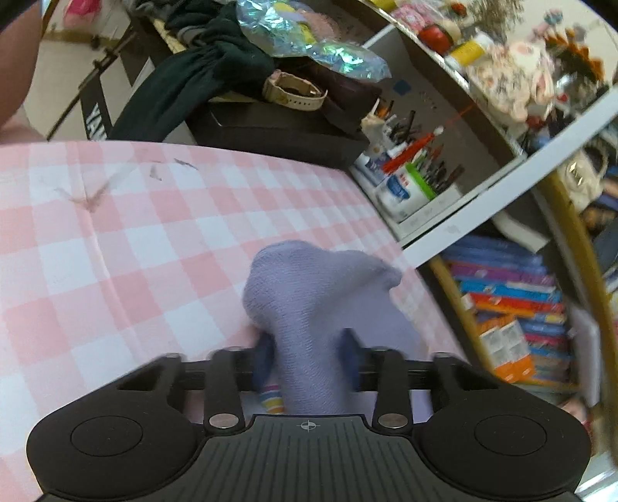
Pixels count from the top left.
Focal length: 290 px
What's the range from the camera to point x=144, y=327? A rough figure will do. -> It's roughly 12 cm from the lens.
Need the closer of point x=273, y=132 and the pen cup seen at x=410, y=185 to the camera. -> Point x=273, y=132.
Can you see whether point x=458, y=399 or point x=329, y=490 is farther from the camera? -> Point x=458, y=399, I'd say.
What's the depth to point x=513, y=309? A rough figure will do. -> I'd estimate 48 cm.
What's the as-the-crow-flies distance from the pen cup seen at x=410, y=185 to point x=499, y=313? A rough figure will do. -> Roughly 32 cm.
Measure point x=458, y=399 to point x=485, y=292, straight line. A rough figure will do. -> About 55 cm.
